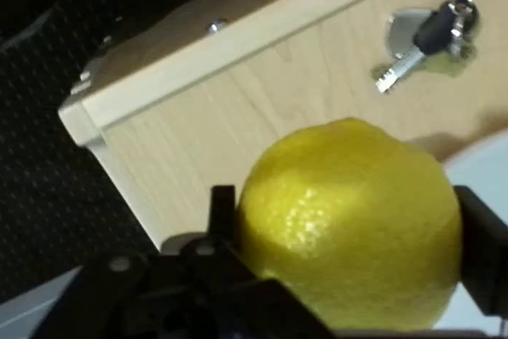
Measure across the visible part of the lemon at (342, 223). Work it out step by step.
True size ≈ 5.9 cm
Opposite edges: (239, 222), (461, 226)
Apparent size = sqrt((461 - 239)^2 + (226 - 222)^2) = 222 px
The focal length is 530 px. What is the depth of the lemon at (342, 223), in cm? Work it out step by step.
Depth = focal length * true size / apparent size = 530 * 5.9 / 222 = 14.1 cm
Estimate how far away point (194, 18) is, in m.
0.335
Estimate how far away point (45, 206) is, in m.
1.136
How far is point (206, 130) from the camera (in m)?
0.290
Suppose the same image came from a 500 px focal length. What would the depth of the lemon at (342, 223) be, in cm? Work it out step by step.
Depth = focal length * true size / apparent size = 500 * 5.9 / 222 = 13.3 cm
